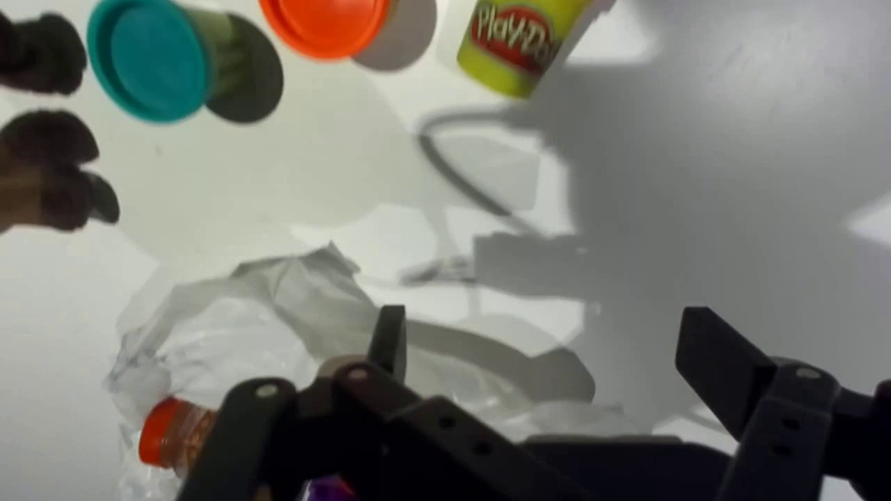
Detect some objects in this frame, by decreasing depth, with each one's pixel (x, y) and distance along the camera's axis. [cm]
1. small bottle with orange cap: [174, 433], 32.9 cm
2. clear plastic bag: [283, 318], 24.1 cm
3. teal lid Play-Doh can: [152, 58], 21.3 cm
4. yellow Play-Doh can: [507, 46], 20.2 cm

